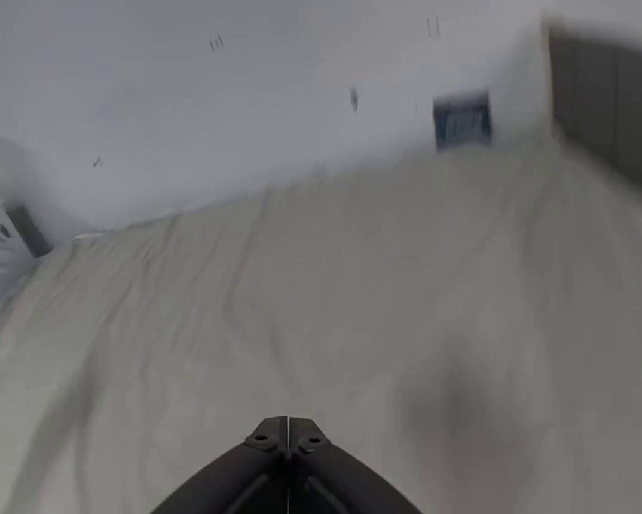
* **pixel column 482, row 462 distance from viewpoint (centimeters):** 32
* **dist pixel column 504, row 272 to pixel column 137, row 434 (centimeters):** 68
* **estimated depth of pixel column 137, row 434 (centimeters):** 41
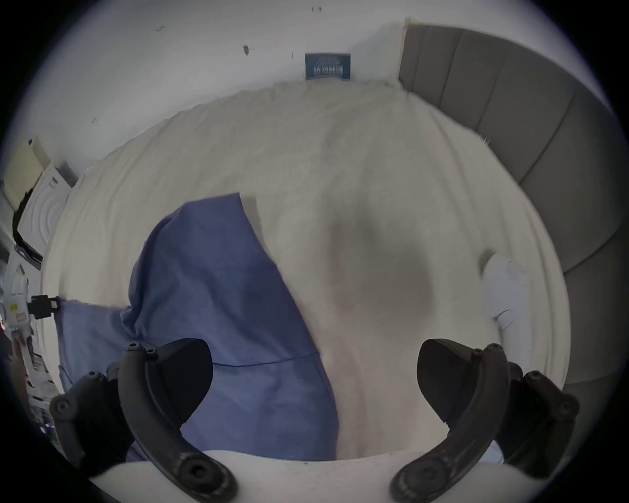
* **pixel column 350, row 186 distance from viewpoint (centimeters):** 18
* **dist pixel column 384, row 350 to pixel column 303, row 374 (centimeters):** 6
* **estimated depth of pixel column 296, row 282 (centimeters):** 15
